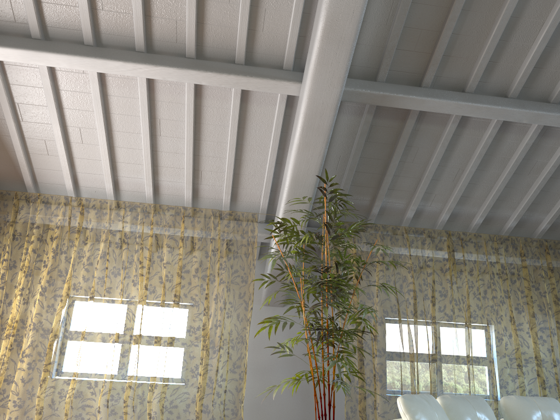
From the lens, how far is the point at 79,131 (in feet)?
15.9

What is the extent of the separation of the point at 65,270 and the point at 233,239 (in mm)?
4985

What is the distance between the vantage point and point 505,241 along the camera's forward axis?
412 inches

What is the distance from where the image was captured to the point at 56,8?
13.0 ft

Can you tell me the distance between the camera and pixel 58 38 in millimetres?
4148

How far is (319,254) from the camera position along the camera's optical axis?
6.26 metres

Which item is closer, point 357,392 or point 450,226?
point 450,226

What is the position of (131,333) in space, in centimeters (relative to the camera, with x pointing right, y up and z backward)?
(-373, -310, -1219)

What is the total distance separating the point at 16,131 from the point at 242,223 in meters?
7.95

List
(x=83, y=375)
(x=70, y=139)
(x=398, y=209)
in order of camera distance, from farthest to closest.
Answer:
(x=83, y=375) > (x=398, y=209) > (x=70, y=139)

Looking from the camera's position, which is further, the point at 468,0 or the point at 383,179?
the point at 383,179

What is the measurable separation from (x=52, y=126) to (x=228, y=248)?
7.70 meters

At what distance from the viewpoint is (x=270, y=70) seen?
4.26m

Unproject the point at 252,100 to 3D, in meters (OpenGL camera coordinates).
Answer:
(-0.26, 1.04, -4.61)

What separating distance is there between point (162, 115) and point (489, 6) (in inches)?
120

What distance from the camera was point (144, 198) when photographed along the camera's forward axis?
18.1 feet

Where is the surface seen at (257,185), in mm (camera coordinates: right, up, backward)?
(-252, 276, -5385)

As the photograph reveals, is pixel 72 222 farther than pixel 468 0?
Yes

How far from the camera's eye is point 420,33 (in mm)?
4158

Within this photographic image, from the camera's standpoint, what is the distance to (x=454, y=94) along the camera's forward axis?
4439mm

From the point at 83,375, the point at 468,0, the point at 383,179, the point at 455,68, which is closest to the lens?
the point at 468,0

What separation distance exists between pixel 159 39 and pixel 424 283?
27.4 ft

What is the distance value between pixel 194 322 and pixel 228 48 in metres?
8.88
